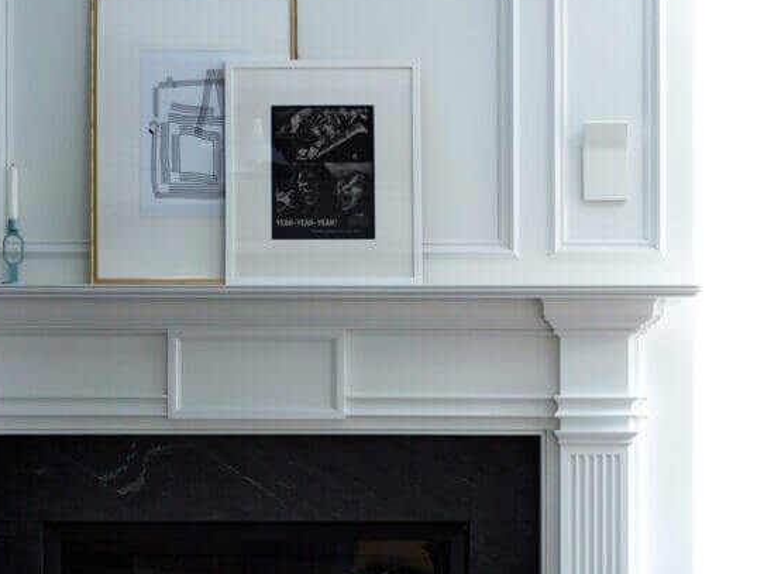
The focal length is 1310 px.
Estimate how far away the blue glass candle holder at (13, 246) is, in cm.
347.3
